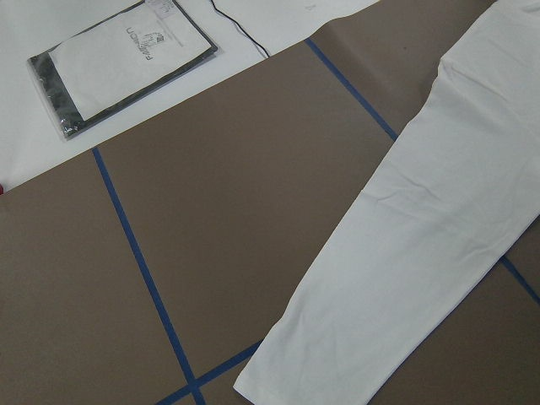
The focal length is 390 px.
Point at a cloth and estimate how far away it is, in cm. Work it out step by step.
Pixel: (450, 197)
Opposite edges: (368, 184), (493, 264)
Apparent size = √((493 - 368)² + (264 - 184)²) = 148 px
Real size ≈ 18.3 cm
Depth = focal length × real size / apparent size = 390 × 18.3 / 148 = 48.2 cm
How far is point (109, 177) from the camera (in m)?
0.602
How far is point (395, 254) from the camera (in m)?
0.500
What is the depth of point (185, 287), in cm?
51.4
